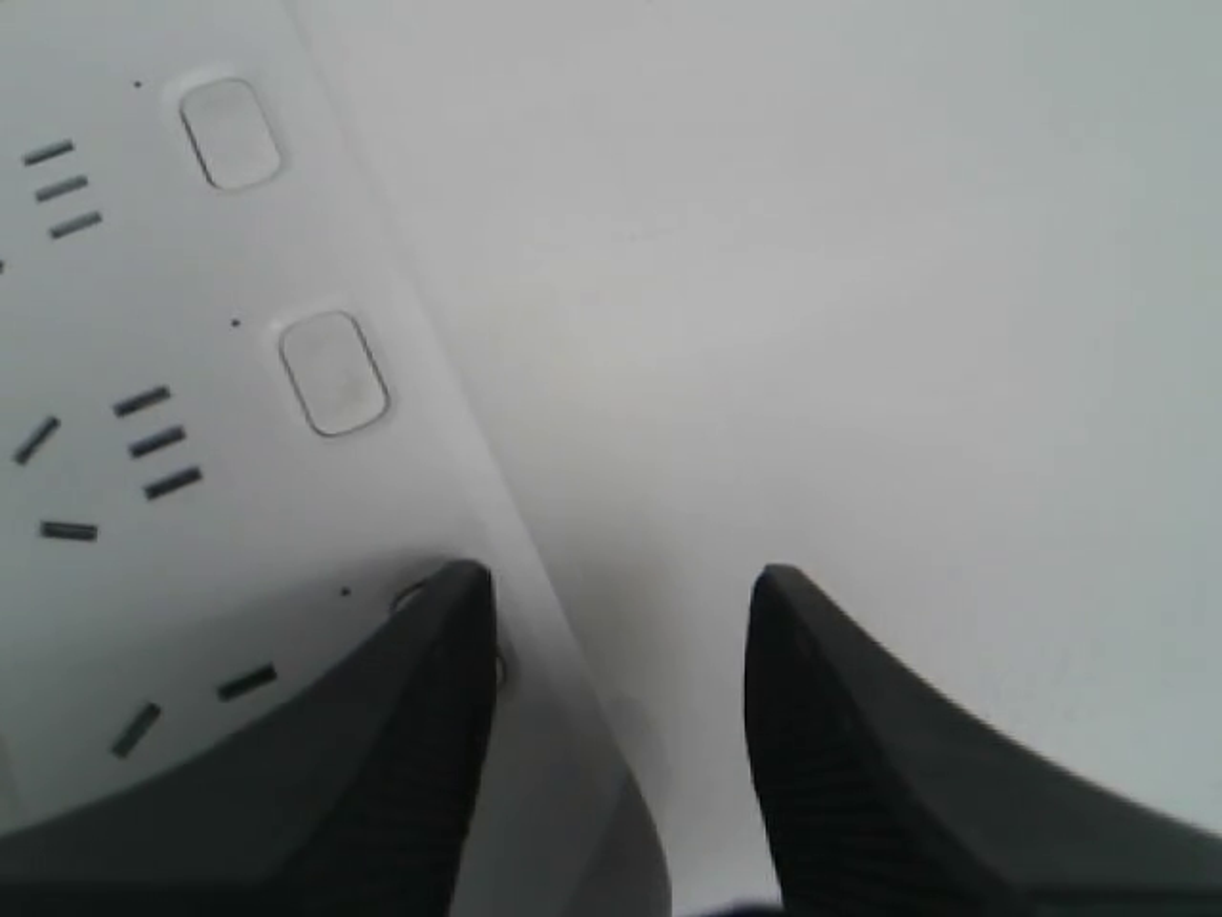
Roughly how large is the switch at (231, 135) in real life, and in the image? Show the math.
Physical span ≈ 1.7 cm
Edge pixels: (211, 84), (251, 186)
Span in pixels = √((251 - 211)² + (186 - 84)²) = 110 px
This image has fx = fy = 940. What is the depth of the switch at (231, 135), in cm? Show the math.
Depth = focal length × physical span / span in pixels = 940 × 1.7 / 110 = 14.5 cm
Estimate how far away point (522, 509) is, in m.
0.156
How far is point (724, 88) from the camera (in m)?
0.177
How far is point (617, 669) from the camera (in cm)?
15.1
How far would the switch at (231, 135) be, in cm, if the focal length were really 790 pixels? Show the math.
Depth = focal length × physical span / span in pixels = 790 × 1.7 / 110 = 12.2 cm
